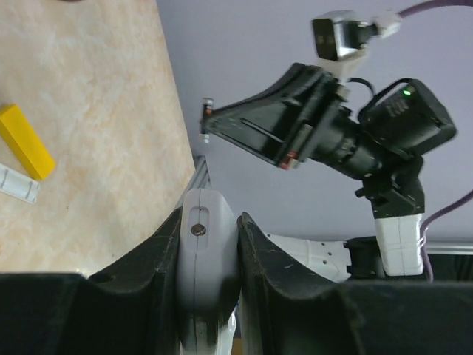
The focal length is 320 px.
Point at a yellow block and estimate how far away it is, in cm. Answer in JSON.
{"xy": [9, 122], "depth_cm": 29.4}
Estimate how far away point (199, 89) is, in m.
0.769
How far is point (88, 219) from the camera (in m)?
0.412
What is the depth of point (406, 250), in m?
0.442
